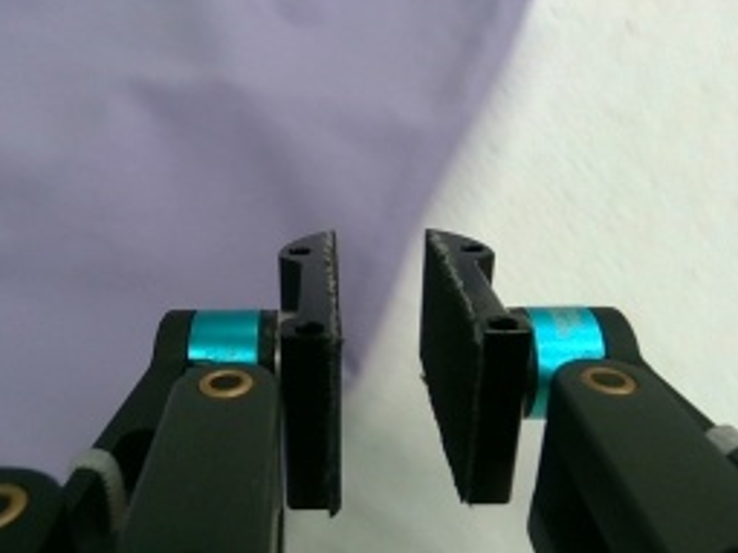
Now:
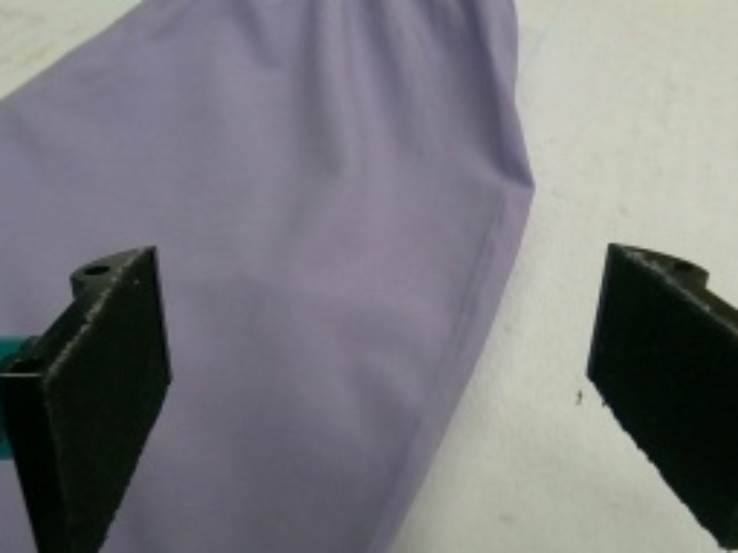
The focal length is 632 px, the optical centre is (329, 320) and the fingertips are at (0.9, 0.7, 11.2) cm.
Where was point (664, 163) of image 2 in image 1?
out of view
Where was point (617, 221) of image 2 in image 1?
[622, 39]
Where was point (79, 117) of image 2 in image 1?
out of view
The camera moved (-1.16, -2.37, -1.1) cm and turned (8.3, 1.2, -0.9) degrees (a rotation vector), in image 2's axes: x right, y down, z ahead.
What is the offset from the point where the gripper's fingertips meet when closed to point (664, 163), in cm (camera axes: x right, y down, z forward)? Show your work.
Match in image 1: out of view, so can't triangulate
Depth by eye ≈ 24.2 cm
Right of the camera ≈ 13.0 cm
Down from the camera ≈ -6.1 cm
From the fingertips = (right, down, depth) - fingertips = (13.0, -6.1, 24.2) - (0.9, 0.7, 11.2) = (12.1, -6.8, 13.0) cm
Between the fingers? no
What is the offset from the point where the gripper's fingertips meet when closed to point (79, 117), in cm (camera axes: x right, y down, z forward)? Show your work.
Match in image 1: out of view, so can't triangulate
Depth by eye ≈ 24.2 cm
Right of the camera = (x - centre x) * depth / focal length = (79 - 329) * 24.2 / 632 = -9.6 cm
Down from the camera = (y - centre y) * depth / focal length = (117 - 320) * 24.2 / 632 = -7.8 cm
From the fingertips = (right, down, depth) - fingertips = (-9.6, -7.8, 24.2) - (0.9, 0.7, 11.2) = (-10.5, -8.5, 13.0) cm
Between the fingers? no
